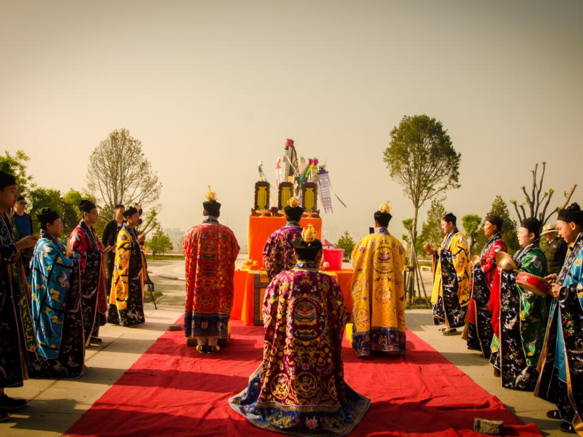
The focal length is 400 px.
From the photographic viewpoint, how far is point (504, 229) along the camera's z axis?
60.7 ft

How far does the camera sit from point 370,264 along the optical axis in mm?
6008

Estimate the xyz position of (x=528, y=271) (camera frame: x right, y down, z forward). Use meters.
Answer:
(2.67, 0.59, 4.55)

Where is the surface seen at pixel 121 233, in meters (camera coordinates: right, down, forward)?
(-3.01, 0.27, 7.16)

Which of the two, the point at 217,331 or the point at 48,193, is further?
the point at 48,193

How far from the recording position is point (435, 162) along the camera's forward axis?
16214mm

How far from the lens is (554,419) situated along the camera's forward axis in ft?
12.8

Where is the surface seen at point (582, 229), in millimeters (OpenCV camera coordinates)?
(2770, 101, 3822)

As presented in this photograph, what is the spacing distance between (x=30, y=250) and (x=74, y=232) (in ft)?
3.19

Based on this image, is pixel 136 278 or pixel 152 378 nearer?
pixel 152 378

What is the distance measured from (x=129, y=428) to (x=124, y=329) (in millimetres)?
3827

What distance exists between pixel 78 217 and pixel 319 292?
26.0m

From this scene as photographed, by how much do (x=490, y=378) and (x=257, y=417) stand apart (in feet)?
10.2

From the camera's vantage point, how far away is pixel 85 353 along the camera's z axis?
221 inches

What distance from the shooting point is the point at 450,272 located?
705cm

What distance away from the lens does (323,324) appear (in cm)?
366

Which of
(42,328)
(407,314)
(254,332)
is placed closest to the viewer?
(42,328)

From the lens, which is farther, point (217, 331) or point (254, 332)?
point (254, 332)

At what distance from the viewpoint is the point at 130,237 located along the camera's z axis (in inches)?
283

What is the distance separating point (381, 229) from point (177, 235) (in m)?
75.9

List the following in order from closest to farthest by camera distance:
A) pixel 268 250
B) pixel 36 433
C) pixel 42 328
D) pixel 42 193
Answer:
pixel 36 433 → pixel 42 328 → pixel 268 250 → pixel 42 193

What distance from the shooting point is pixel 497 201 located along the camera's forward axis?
1883cm

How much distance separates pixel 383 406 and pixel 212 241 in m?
3.22
